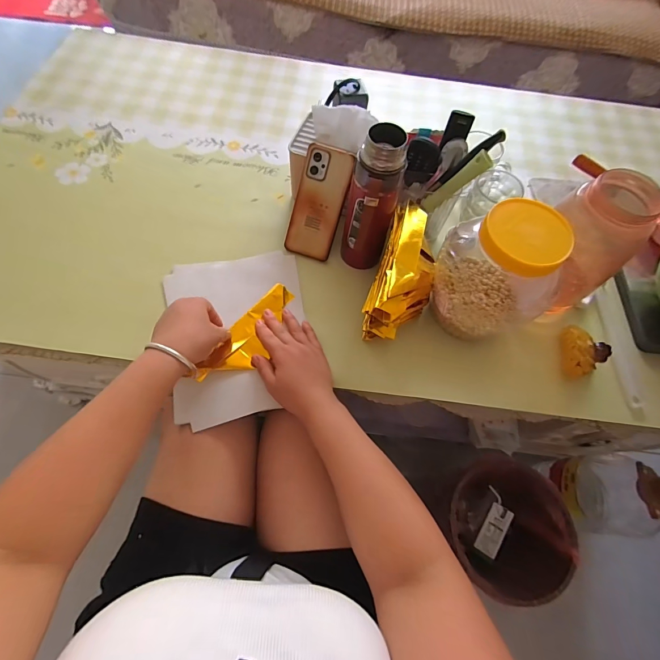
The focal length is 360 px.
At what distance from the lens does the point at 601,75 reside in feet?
3.802

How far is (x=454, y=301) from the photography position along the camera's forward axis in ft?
1.673

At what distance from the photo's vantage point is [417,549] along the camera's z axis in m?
0.333

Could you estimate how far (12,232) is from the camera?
526 mm

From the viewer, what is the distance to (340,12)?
42.60 inches

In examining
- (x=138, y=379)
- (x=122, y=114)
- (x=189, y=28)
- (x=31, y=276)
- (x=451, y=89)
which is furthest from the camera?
(x=189, y=28)

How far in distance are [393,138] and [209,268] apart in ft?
1.041

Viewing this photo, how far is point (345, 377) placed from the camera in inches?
21.03

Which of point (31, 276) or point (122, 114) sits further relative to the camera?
point (122, 114)

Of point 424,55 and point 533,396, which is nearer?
point 533,396

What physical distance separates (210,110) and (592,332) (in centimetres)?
81.8

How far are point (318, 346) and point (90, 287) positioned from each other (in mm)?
363

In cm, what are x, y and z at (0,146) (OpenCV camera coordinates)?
(-60.1, -33.6, 64.9)

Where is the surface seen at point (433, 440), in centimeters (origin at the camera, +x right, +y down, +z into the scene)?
(24.6, 26.3, 84.7)

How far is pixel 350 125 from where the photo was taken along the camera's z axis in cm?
55.5

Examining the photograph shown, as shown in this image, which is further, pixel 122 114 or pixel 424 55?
pixel 424 55

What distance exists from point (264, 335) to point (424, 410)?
1.609ft

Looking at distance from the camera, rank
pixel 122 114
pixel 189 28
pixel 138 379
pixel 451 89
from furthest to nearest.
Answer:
pixel 189 28
pixel 451 89
pixel 122 114
pixel 138 379

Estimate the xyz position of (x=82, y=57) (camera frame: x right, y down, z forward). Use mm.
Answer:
(-549, -605, 789)

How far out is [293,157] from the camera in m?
0.568

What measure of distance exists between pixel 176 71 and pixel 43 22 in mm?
1795

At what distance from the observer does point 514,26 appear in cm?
108.3

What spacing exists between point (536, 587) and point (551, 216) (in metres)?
0.648
